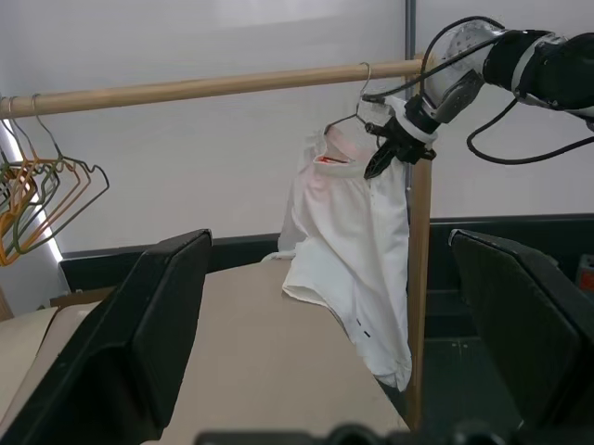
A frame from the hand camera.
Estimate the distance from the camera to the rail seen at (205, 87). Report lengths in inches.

23.6 inches.

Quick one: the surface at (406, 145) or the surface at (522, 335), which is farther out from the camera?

The surface at (406, 145).

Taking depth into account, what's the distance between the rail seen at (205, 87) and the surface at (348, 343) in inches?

17.9 inches.

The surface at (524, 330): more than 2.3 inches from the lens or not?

Yep.

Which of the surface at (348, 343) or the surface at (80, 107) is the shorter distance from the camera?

The surface at (348, 343).

